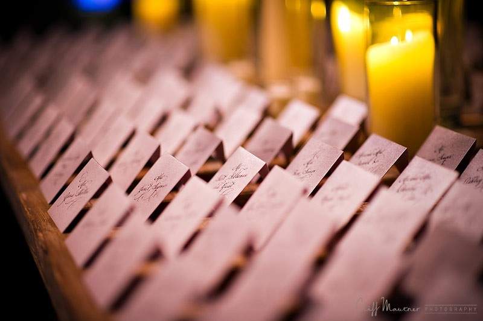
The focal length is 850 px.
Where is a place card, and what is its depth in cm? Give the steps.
Location: (119, 262)
Opposite edges: (94, 299), (145, 224)
Size in the image = sqrt((145 - 94)^2 + (299 - 224)^2) = 91 px
True size: about 7.5 cm
Depth = focal length * true size / size in the image = 850 * 7.5 / 91 = 70.1 cm
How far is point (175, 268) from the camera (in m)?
0.671
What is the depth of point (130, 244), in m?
0.709
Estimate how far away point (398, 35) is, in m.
0.972
